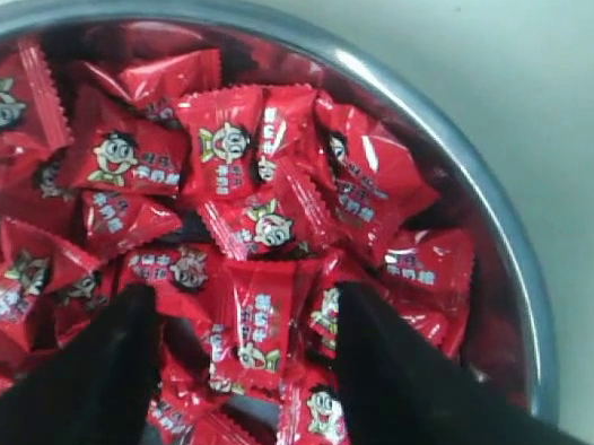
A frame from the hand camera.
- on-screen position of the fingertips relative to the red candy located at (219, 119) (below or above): below
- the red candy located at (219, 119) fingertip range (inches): 3
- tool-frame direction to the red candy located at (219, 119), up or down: up
